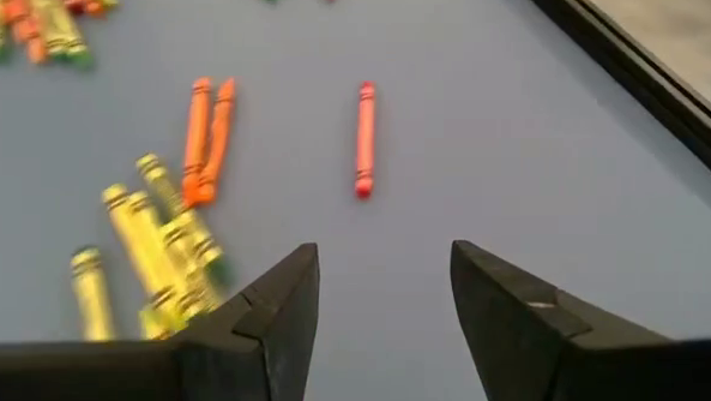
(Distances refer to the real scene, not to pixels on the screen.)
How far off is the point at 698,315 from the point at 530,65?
0.620 feet

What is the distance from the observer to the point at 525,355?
7.0 centimetres

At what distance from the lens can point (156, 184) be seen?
21.1 cm

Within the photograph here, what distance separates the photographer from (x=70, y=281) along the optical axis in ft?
0.613

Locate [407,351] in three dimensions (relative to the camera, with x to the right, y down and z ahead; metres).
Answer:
(0.024, 0.072, 0.186)

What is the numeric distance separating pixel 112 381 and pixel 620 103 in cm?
33.7

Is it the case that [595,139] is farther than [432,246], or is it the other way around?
[595,139]

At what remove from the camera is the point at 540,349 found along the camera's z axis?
0.066 metres

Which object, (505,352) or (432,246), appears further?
(432,246)

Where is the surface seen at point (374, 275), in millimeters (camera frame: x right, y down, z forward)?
(10, 39, 203)

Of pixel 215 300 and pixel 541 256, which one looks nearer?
pixel 215 300

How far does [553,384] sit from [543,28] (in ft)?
1.076

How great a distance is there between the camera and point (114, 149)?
225 mm

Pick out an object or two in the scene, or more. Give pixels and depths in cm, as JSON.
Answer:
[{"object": "single red crayon", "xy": [366, 141], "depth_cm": 23.5}]

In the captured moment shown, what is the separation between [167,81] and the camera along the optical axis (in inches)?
10.06

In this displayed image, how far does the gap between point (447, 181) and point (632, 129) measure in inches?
5.69

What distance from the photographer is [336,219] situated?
21.7 centimetres

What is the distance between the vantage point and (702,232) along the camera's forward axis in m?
0.234
